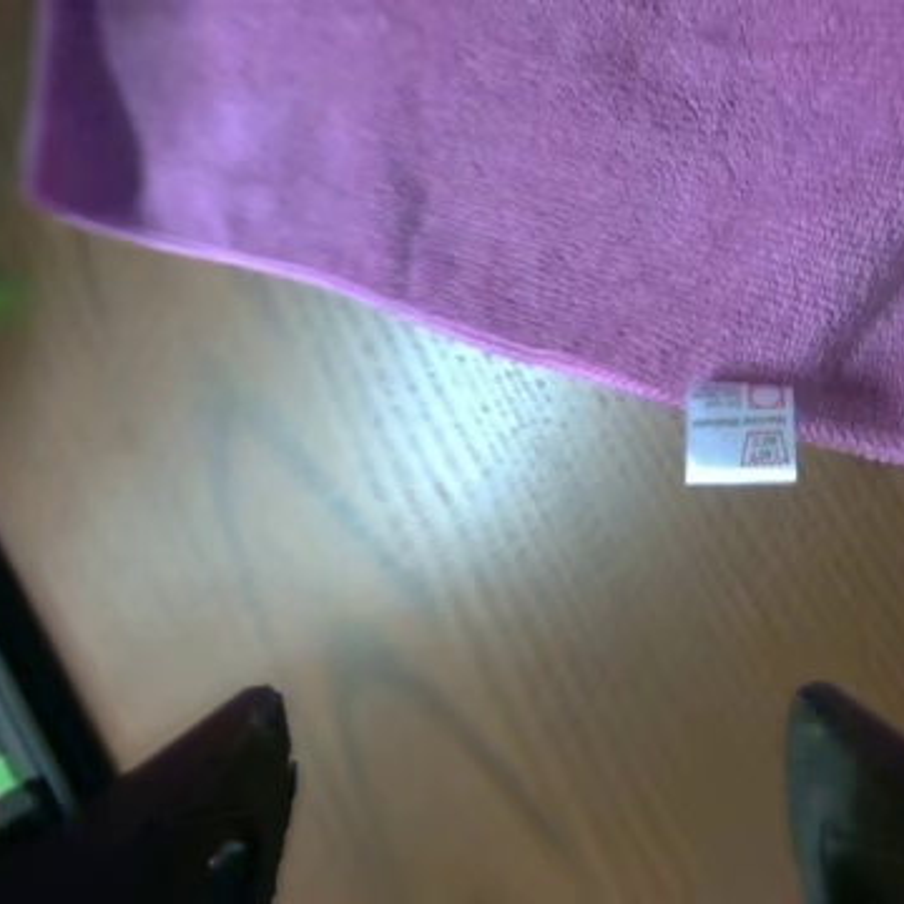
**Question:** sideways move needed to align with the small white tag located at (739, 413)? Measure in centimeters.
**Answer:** That's 4.1 centimeters right.

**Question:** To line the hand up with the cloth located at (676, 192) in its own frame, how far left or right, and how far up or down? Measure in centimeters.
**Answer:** It's 3.3 centimeters right and 4.8 centimeters up in the gripper's frame.

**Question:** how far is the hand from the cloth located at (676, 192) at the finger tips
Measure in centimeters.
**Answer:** 13.2 centimeters.

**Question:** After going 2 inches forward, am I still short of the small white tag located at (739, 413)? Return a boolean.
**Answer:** true

